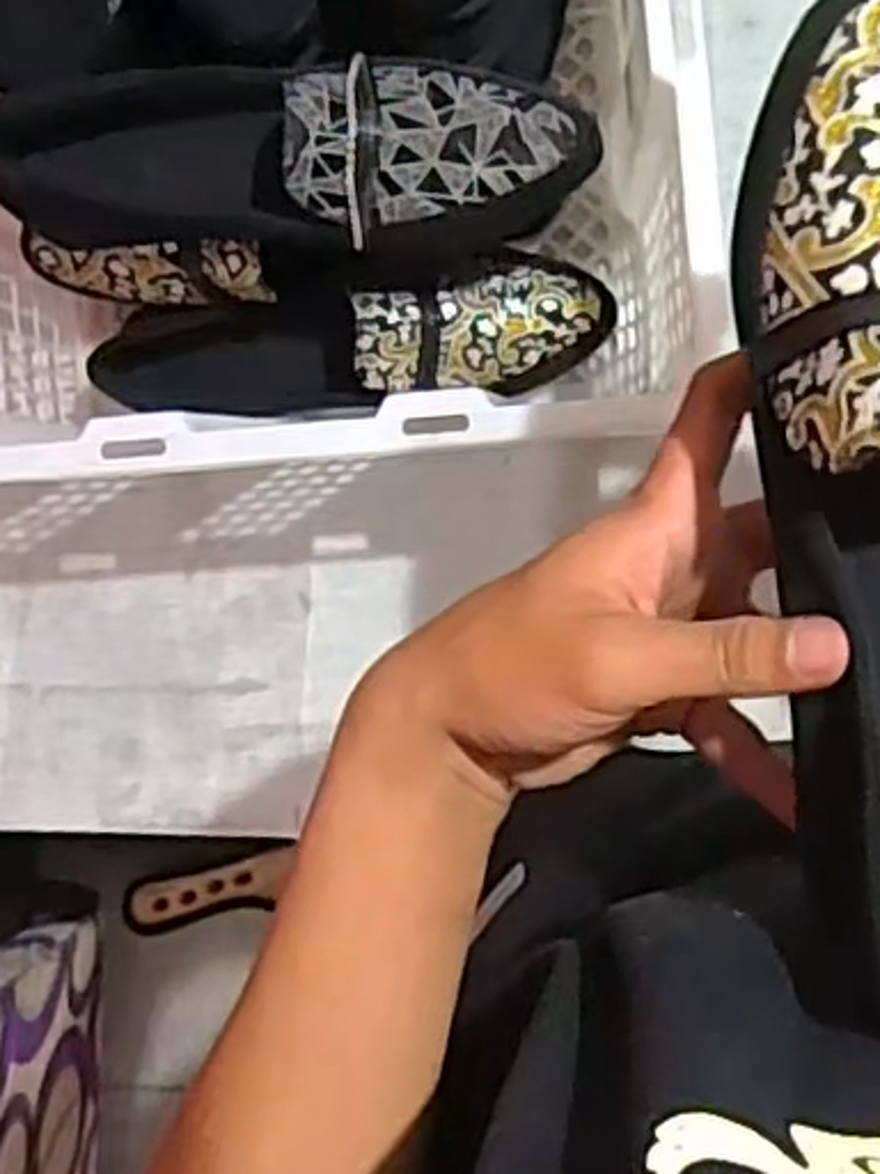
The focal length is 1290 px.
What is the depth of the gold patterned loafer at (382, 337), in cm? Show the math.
Edges: (96, 389), (617, 305)
Real span ≈ 25.7 cm
Span in pixels = √((617 - 96)² + (389 - 305)²) = 528 px
Depth = focal length · real span / span in pixels = 1290 · 25.7 / 528 = 62.8 cm
